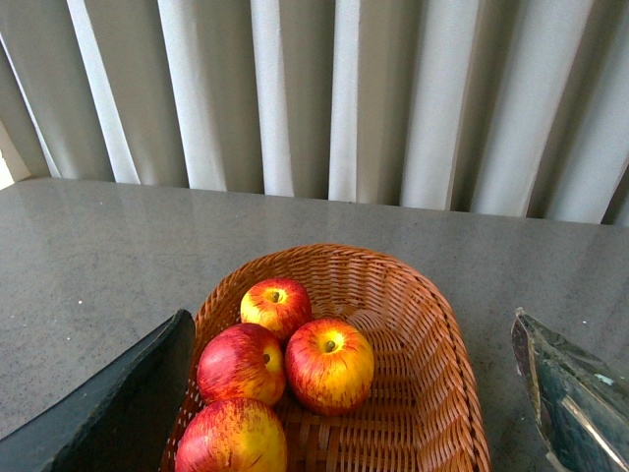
Prompt: The surface at [600, 287] and the surface at [555, 212]: which one is nearer to the camera?
Response: The surface at [600, 287].

Prompt: Is it the surface at [565, 36] or the surface at [461, 420] that's closer to the camera?
Response: The surface at [461, 420].

Prompt: Find the distance between the surface at [600, 287] and the surface at [461, 420].
Response: 0.365 m.

Prompt: Which sits further from the lens, the surface at [593, 306] or the surface at [494, 247]?
Response: The surface at [494, 247].

Prompt: Depth of the surface at [116, 18] from the viewer?
Response: 0.593 m.

Prompt: I need the actual distance from the surface at [593, 306] to the surface at [565, 36], not the on-screen one.
Response: 0.347 m.

